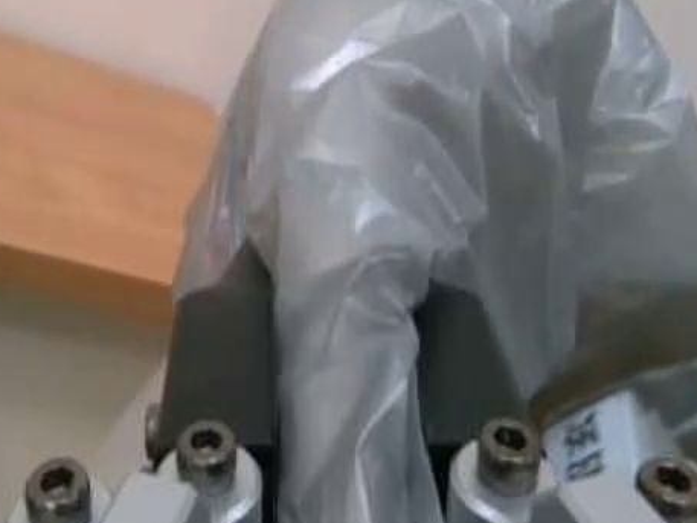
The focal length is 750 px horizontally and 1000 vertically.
* **point 414,157 camera distance (millimetres):** 116
* **further back: the garbage bag near 459,98 or point 632,232:** point 632,232
* **which farther point 145,299 vs point 244,365:** point 145,299
* **depth excess of point 485,80 over point 58,502 (millimetres):** 34
* **point 16,305 camera distance (millimetres):** 256
* **Euclidean distance the garbage bag near 459,98 to point 414,157 (millimetres):** 11
